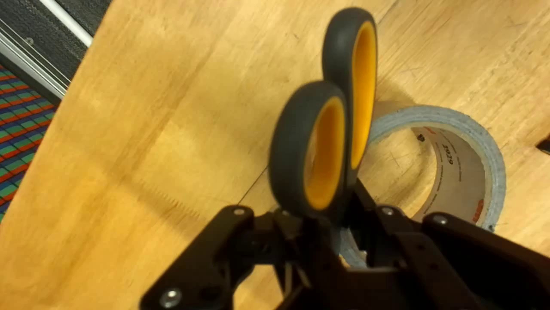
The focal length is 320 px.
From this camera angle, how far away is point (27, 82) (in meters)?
1.003

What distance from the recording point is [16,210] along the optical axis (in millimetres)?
250

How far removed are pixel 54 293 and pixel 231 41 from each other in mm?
268

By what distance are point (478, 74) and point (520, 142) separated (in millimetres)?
63

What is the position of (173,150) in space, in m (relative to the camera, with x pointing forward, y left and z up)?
(0.232, 0.076, 0.004)

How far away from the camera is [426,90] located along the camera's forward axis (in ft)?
0.708

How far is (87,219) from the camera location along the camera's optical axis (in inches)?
9.94

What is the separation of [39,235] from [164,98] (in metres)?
0.161

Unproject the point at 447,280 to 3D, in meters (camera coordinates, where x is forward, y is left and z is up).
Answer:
(0.080, -0.043, -0.031)

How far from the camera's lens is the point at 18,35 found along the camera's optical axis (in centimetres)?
106.9

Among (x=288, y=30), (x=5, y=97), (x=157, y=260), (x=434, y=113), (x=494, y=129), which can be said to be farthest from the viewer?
(x=5, y=97)

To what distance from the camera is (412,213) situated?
0.249m

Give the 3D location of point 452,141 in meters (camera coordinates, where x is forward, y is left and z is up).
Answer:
(0.185, -0.103, 0.009)

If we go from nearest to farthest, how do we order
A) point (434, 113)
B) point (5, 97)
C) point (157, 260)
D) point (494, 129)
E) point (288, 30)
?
point (434, 113)
point (288, 30)
point (494, 129)
point (157, 260)
point (5, 97)

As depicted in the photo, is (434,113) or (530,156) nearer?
(434,113)

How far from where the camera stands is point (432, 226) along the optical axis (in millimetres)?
117

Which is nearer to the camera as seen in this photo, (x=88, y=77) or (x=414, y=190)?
(x=88, y=77)

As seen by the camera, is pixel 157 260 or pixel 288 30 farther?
pixel 157 260

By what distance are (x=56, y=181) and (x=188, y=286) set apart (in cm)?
21.4

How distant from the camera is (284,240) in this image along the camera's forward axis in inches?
4.37

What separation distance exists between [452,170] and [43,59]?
1.332 metres

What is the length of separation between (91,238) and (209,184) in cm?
11.2

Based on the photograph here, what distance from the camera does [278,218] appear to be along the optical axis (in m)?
0.126
